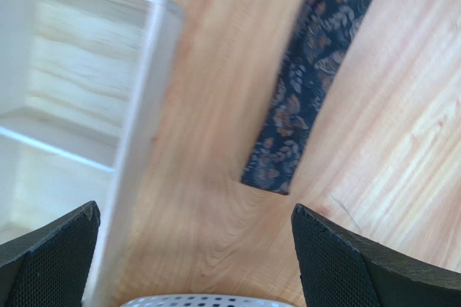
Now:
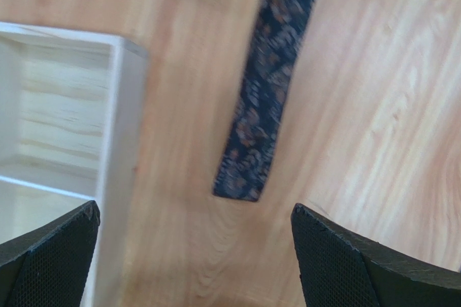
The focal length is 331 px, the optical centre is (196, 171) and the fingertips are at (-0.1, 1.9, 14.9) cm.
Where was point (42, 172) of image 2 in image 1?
[53, 131]
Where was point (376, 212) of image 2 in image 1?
[398, 217]
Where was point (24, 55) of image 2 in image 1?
out of view
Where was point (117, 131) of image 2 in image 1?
[144, 100]
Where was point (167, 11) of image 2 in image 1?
out of view
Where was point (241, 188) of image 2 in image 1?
[273, 179]
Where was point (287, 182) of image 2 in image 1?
[313, 176]
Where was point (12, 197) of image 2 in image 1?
[17, 151]
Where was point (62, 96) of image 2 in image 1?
[81, 49]
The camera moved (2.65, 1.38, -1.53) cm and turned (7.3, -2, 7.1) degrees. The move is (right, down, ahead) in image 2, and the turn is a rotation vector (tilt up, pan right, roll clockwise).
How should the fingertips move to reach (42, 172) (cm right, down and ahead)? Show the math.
In image 1: (53, 131)
Lens distortion: small
Without the rotation = (53, 131) rotated by (-7.3, 2, -7.1) degrees = (66, 190)
Disparity in x = 66 - 42 = 24 px
Pixels from centre = 66 - 196 = -130 px
Depth = (focal length × move right - pixels from centre × move ahead) / disparity = (331 × 2.65 - (-130) × (-1.53)) / 24 = (877.15 - 198.9) / 24 = 678.25 / 24 = 28.3 cm
Right of the camera = (x - centre x) × depth / focal length = (42 - 196) × 28.3 / 331 = -13.2 cm
Down from the camera = (y - centre y) × depth / focal length = (172 - 171) × 28.3 / 331 = 0.1 cm
From the fingertips = (right, down, depth) - fingertips = (-13.2, 0.1, 28.3) - (-0.1, 1.9, 14.9) = (-13.1, -1.8, 13.4) cm
Would closing now pinch that exact spot? no
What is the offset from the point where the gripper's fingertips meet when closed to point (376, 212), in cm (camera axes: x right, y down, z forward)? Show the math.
In image 1: (398, 217)
Lens distortion: small
Without the rotation = (398, 217) rotated by (-7.3, 2, -7.1) degrees = (426, 235)
Disparity in x = 426 - 376 = 50 px
Pixels from centre = 426 - 196 = 230 px
Depth = (focal length × move right - pixels from centre × move ahead) / disparity = (331 × 2.65 - 230 × (-1.53)) / 50 = (877.15 - (-351.9)) / 50 = 1229.05 / 50 = 24.6 cm
Right of the camera = (x - centre x) × depth / focal length = (376 - 196) × 24.6 / 331 = 13.4 cm
Down from the camera = (y - centre y) × depth / focal length = (212 - 171) × 24.6 / 331 = 3.0 cm
From the fingertips = (right, down, depth) - fingertips = (13.4, 3.0, 24.6) - (-0.1, 1.9, 14.9) = (13.5, 1.1, 9.7) cm
Would closing now pinch that exact spot? no
